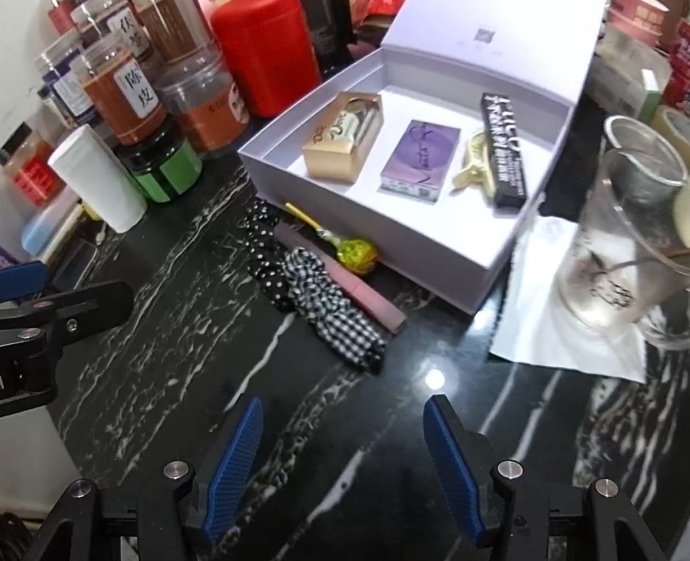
(1) Please verify whether the lens is less than 0.083m from the open lavender box at x=469, y=273.
A. No B. Yes
Solution: A
(2) Please verify whether the lens is less than 0.2m from the spot at x=395, y=42.
A. No B. Yes
Solution: A
(3) Please verify whether the lens is less than 0.4m from the spot at x=612, y=118.
A. No B. Yes
Solution: B
